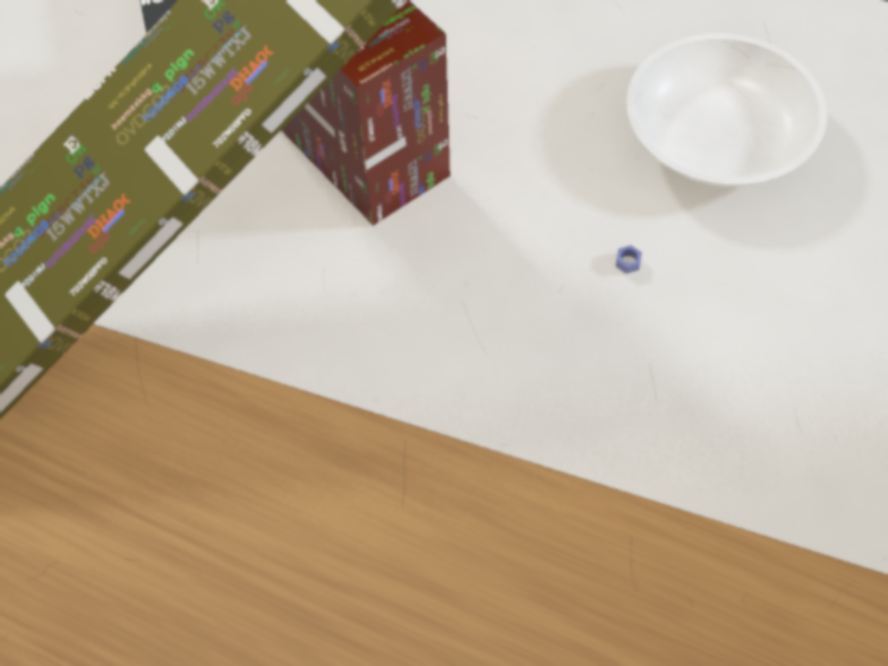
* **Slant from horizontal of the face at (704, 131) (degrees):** 0
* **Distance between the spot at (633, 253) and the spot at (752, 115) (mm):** 88
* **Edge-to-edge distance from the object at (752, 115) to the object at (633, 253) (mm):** 35
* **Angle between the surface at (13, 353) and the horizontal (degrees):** 24
